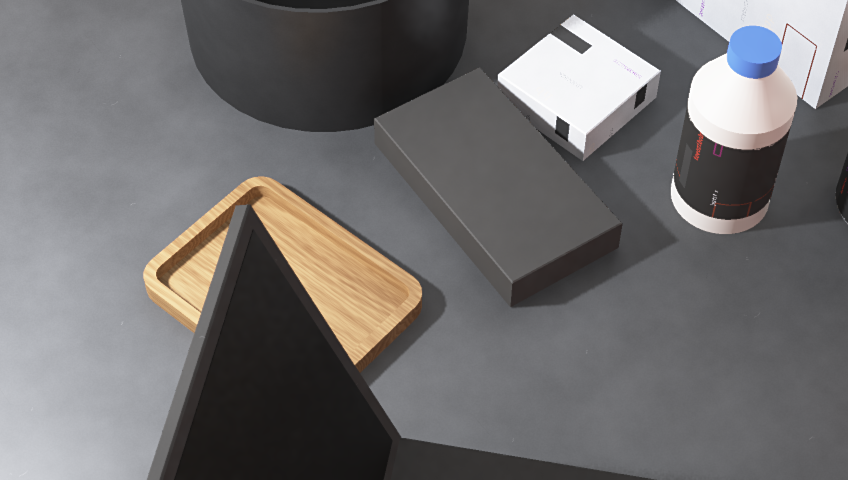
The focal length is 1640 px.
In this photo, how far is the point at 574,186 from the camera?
40.46 inches

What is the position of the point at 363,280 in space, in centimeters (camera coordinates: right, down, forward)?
(-3.7, 2.5, 101.3)

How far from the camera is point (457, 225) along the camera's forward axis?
101.9 cm

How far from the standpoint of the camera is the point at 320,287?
3.313 feet

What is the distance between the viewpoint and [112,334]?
39.07 inches

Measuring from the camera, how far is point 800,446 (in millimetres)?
947

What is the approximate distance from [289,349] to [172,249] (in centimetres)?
22.4

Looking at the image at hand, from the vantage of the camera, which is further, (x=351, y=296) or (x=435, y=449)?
(x=351, y=296)

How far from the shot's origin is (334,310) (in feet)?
3.280

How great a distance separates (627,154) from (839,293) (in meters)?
0.166

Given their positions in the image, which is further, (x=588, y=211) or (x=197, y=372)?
(x=588, y=211)

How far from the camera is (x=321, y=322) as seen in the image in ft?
2.791

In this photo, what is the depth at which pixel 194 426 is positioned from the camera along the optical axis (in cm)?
72.4

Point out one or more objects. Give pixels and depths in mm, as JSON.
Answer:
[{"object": "bottle", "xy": [734, 135], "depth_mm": 964}]

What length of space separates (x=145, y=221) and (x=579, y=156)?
284 millimetres

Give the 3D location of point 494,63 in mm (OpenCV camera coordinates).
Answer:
(48, -121, 1127)

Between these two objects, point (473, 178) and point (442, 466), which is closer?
point (442, 466)

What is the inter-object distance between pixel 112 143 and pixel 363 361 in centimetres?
24.4
